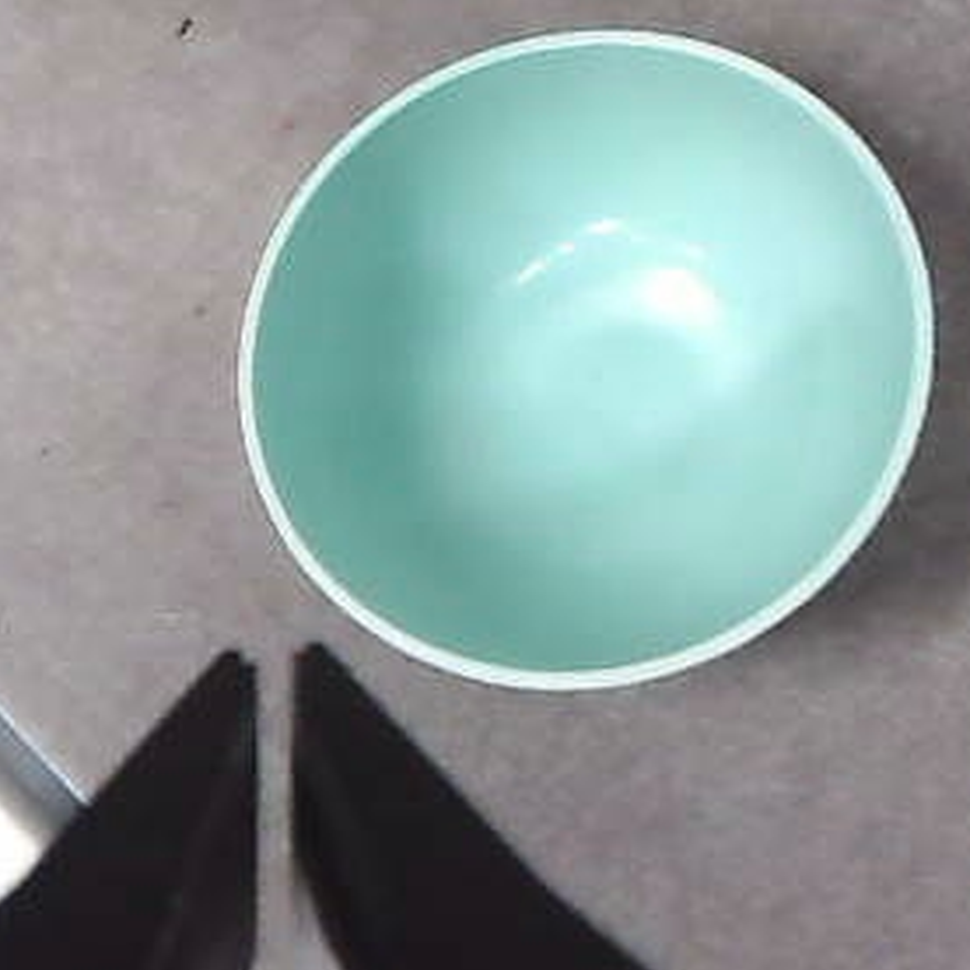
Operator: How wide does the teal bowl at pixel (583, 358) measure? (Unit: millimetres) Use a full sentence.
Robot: The real width of the teal bowl at pixel (583, 358) is roughly 122mm.
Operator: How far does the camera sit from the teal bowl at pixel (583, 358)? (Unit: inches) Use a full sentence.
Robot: The teal bowl at pixel (583, 358) lies at roughly 12.9in from the camera.
